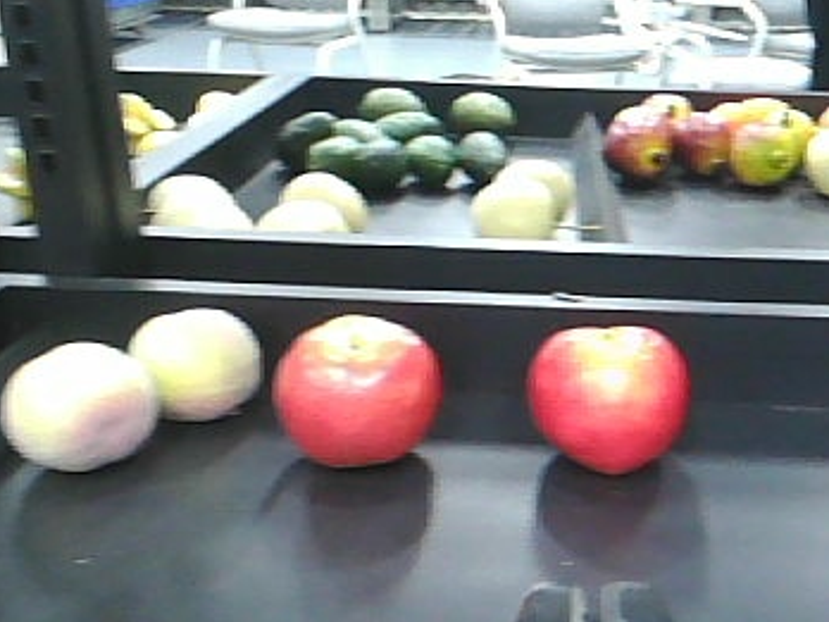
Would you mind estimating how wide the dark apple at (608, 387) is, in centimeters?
9.9 centimeters
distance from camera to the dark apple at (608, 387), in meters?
0.703 meters
